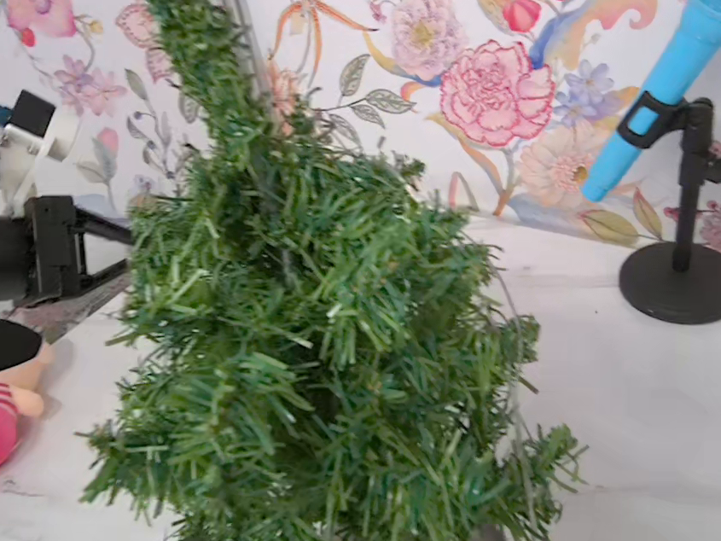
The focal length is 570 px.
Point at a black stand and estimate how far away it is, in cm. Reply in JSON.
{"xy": [682, 283], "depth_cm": 57.3}
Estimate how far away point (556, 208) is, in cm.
73.3
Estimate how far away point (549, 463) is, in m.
0.256
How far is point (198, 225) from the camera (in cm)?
22.2
